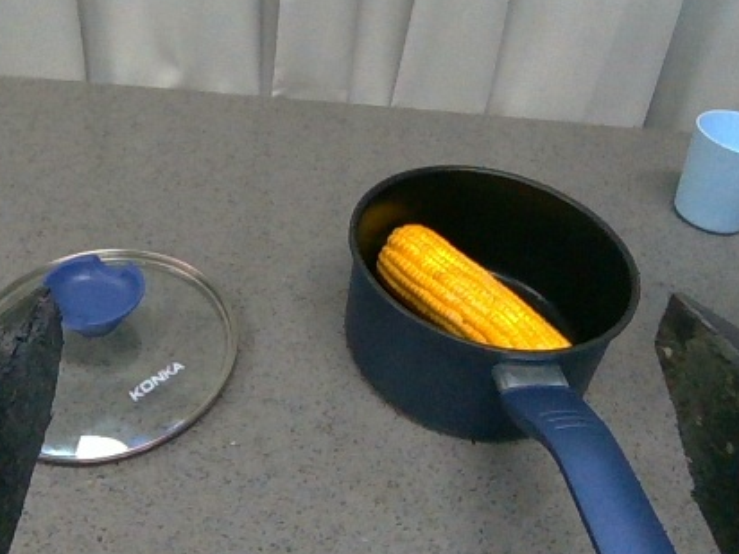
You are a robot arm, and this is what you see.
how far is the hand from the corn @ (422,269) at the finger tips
approx. 35.6 cm

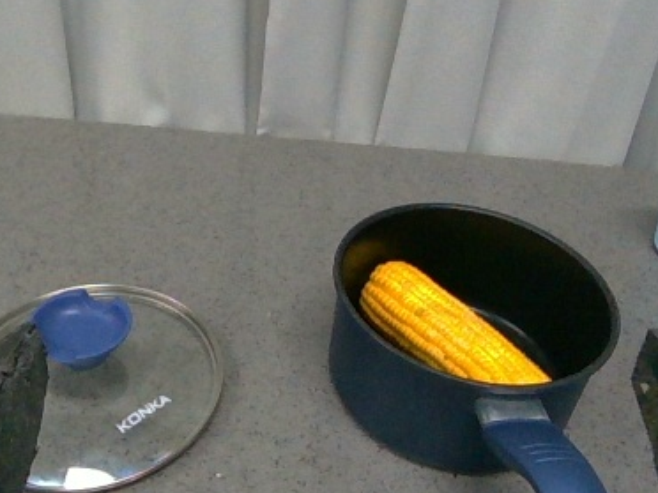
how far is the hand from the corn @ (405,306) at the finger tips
approx. 35.6 cm

